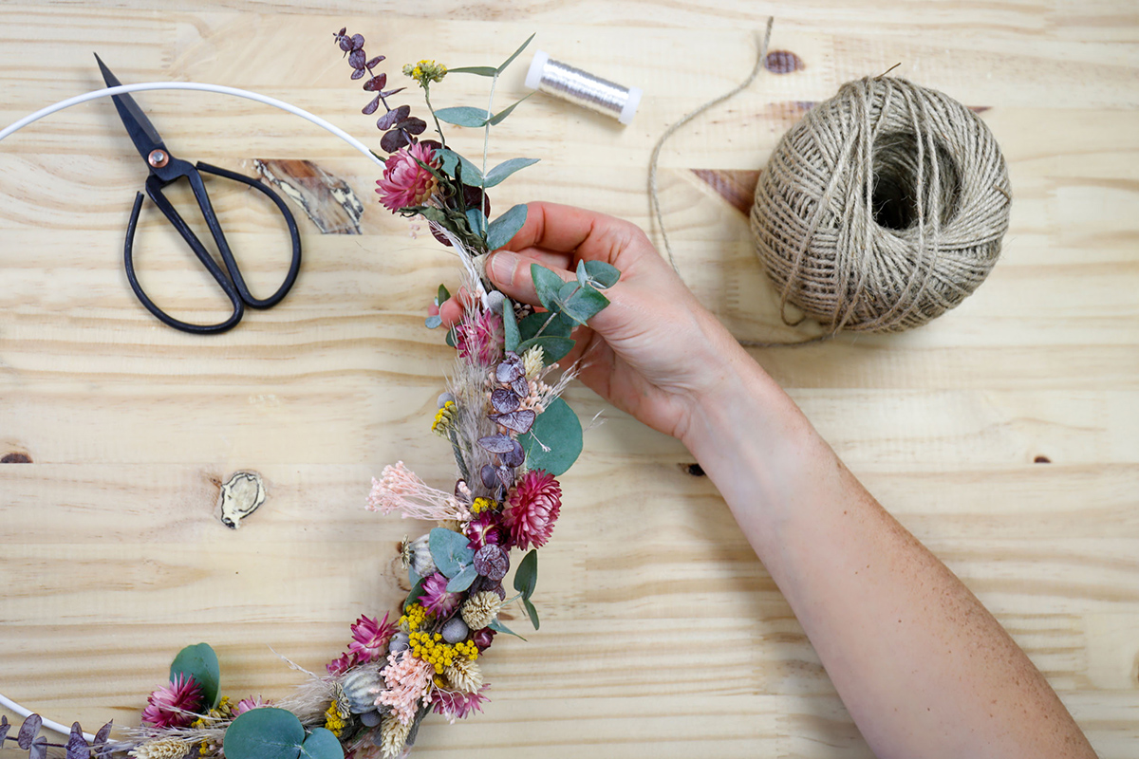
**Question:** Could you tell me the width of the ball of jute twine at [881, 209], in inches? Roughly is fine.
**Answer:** Approximately 5 inches.

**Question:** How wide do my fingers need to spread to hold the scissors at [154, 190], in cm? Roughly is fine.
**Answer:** Approximately 7 centimeters.

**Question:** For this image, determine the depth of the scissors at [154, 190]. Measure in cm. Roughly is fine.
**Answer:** Approximately 43 centimeters.

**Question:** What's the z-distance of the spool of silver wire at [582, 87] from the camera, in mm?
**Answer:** Approximately 451 millimeters.

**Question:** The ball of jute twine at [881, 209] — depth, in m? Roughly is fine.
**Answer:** Approximately 0.43 meters.

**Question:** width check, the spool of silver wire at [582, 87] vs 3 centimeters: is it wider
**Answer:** No.

